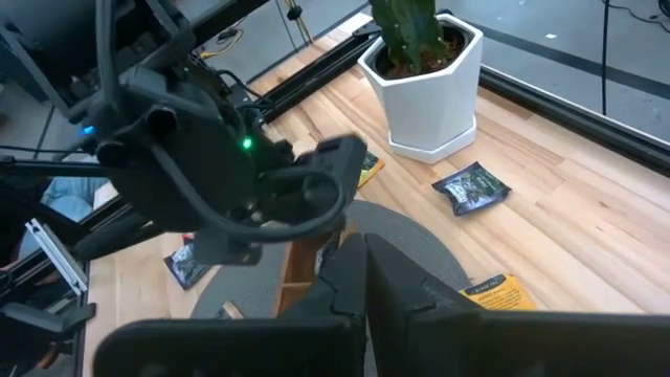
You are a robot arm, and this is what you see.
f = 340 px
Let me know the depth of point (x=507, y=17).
199 centimeters
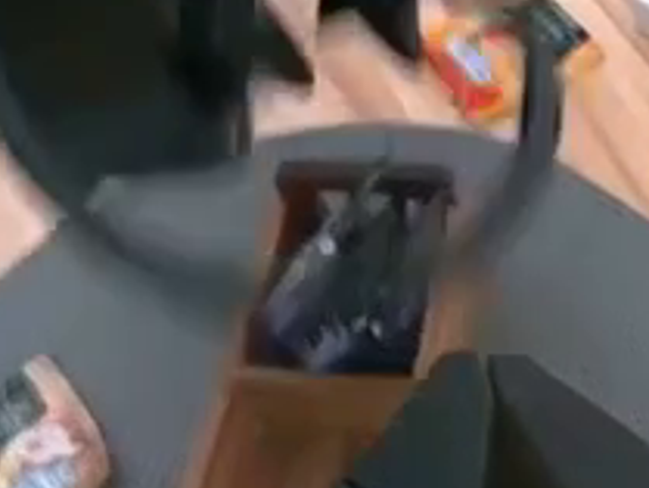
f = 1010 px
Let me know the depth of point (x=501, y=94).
47 centimeters
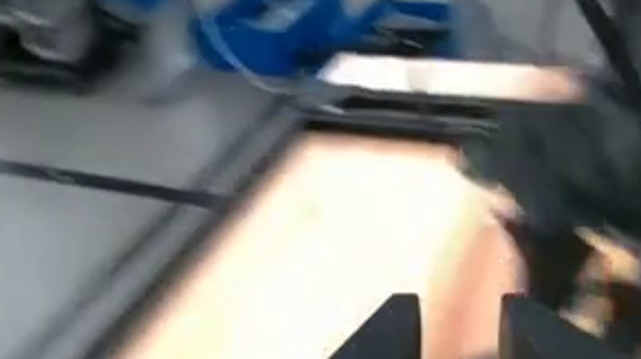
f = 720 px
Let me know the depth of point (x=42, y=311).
205 centimeters
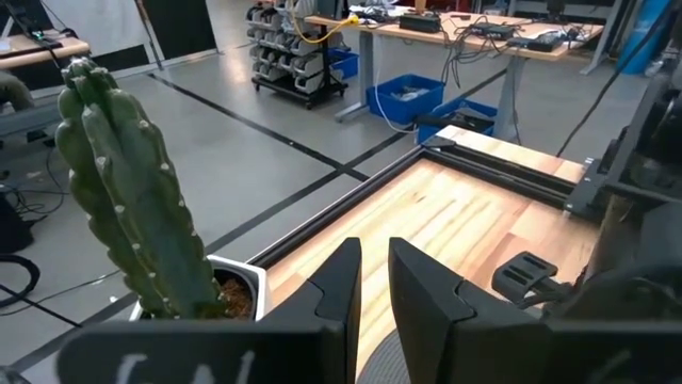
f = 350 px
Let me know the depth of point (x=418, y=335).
8 centimeters
